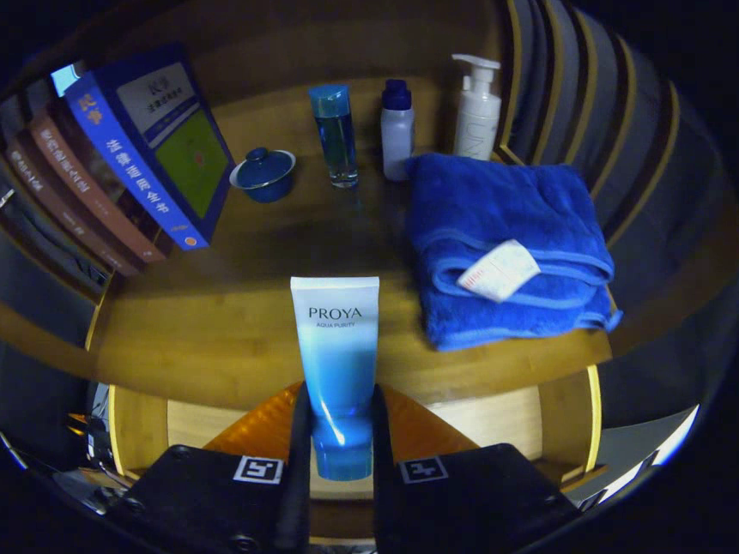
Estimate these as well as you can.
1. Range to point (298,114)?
0.294 meters.
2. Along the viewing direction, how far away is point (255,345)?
Estimated at 0.213 meters.
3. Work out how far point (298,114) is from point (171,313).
About 0.310 meters apart.
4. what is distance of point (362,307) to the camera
The depth is 0.111 meters.
